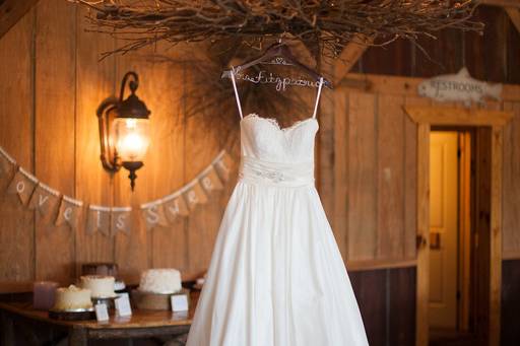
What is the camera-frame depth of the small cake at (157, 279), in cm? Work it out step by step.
Edge pixels: (139, 281), (181, 281)
Actual size across the line of sight ≈ 19.5 cm
Apparent size = 181 − 139 = 42 px
Focal length ≈ 850 px
Depth = focal length × actual size / apparent size = 850 × 19.5 / 42 = 394.6 cm
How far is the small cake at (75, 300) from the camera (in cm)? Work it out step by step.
Edge pixels: (53, 306), (92, 306)
Actual size across the line of sight ≈ 17.2 cm
Apparent size = 92 − 53 = 39 px
Depth = focal length × actual size / apparent size = 850 × 17.2 / 39 = 374.9 cm
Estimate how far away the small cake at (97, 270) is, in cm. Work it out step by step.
Edge pixels: (81, 268), (117, 270)
Actual size across the line of sight ≈ 17.6 cm
Apparent size = √((117 − 81)² + (270 − 268)²) = 36 px
Depth = focal length × actual size / apparent size = 850 × 17.6 / 36 = 415.6 cm
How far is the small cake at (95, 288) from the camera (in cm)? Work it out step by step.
Edge pixels: (79, 284), (114, 284)
Actual size across the line of sight ≈ 15.9 cm
Apparent size = 114 − 79 = 35 px
Depth = focal length × actual size / apparent size = 850 × 15.9 / 35 = 386.1 cm
